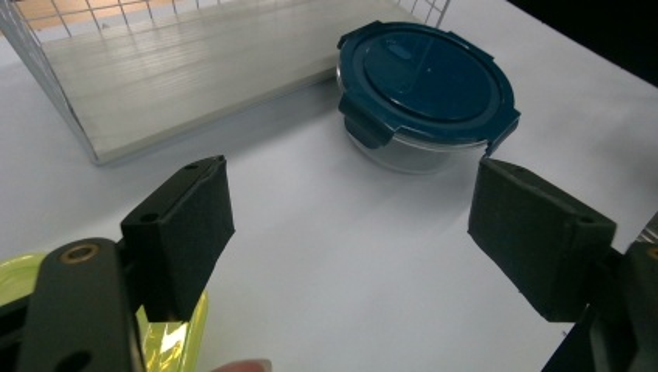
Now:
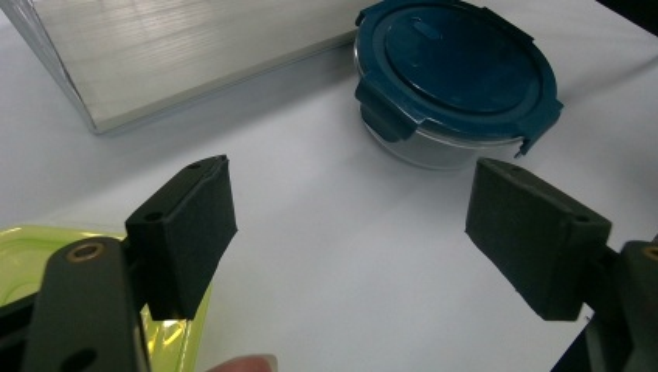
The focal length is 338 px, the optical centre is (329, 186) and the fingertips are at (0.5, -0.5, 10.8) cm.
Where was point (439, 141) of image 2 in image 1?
[414, 146]
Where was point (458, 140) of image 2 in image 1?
[431, 144]
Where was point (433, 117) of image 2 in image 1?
[408, 125]
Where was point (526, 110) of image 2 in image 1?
[489, 117]
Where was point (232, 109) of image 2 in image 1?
[227, 139]
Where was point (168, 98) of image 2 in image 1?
[166, 130]
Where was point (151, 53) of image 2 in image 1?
[150, 88]
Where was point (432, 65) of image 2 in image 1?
[405, 81]
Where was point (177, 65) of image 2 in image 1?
[175, 99]
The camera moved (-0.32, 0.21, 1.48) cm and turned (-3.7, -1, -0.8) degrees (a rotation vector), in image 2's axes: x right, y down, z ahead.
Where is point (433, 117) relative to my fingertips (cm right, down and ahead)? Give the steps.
Match in image 1: (408, 125)
Lens distortion: too large to triangulate
Estimated depth ≈ 20.6 cm
Right of the camera = (x - centre x) · depth / focal length = (433 - 329) · 20.6 / 338 = 6.3 cm
Down from the camera = (y - centre y) · depth / focal length = (117 - 186) · 20.6 / 338 = -4.2 cm
Offset = (right, down, depth) - fingertips = (6.3, -4.2, 20.6) - (0.5, -0.5, 10.8) = (5.8, -3.7, 9.8) cm
Between the fingers? no
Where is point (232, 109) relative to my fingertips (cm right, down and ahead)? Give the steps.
Match in image 1: (227, 139)
Lens distortion: small
Without the rotation = (227, 139) rotated by (3.7, 1, 0.8) degrees = (233, 115)
Disparity in y = 115 - 109 = 6 px, too small to triangulate
Estimated depth ≈ 27.4 cm
Right of the camera = (x - centre x) · depth / focal length = (232 - 329) · 27.4 / 338 = -7.9 cm
Down from the camera = (y - centre y) · depth / focal length = (109 - 186) · 27.4 / 338 = -6.2 cm
Offset = (right, down, depth) - fingertips = (-7.9, -6.2, 27.4) - (0.5, -0.5, 10.8) = (-8.4, -5.7, 16.6) cm
Between the fingers? no
